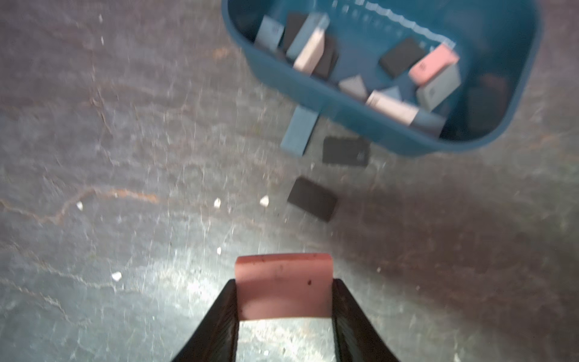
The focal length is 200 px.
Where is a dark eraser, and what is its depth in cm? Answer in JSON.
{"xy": [316, 200], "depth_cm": 19.6}
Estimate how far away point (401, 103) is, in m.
0.187
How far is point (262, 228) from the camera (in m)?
0.203
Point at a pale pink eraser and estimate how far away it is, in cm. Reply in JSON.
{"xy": [282, 283], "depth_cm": 9.0}
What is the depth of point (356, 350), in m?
0.063
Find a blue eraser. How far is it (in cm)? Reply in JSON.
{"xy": [294, 142], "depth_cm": 20.6}
